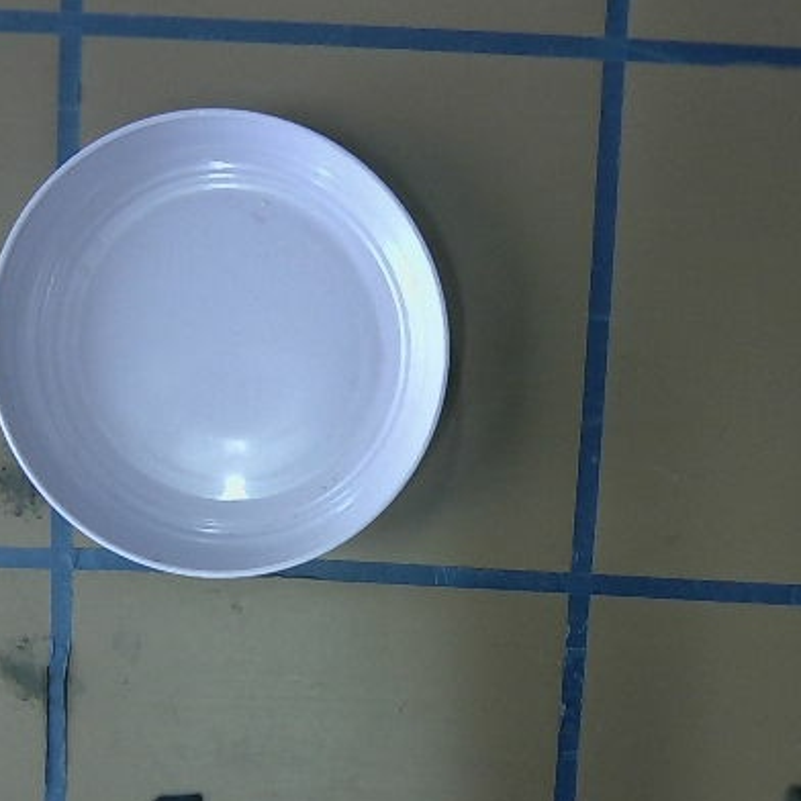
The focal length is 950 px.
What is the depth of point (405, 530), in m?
0.435
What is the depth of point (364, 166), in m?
0.399
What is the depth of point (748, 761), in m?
0.441
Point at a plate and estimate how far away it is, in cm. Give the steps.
Location: (219, 332)
Endpoints: (216, 109), (216, 575)
Size in pixels = 575 - 109 = 466 px
True size ≈ 19.8 cm
Distance = focal length × true size / size in pixels = 950 × 19.8 / 466 = 40.4 cm
